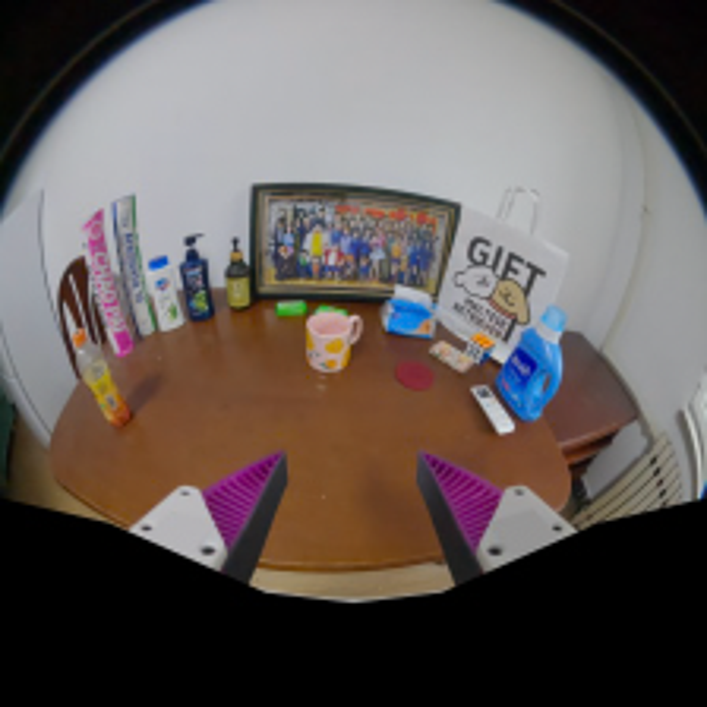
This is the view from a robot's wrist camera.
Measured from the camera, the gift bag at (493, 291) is 0.625 m away.
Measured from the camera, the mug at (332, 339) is 0.536 m away.
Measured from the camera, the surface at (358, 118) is 0.575 m away.
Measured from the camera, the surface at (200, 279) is 0.618 m away.
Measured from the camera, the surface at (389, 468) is 0.421 m away.
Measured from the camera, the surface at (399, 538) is 0.326 m away.
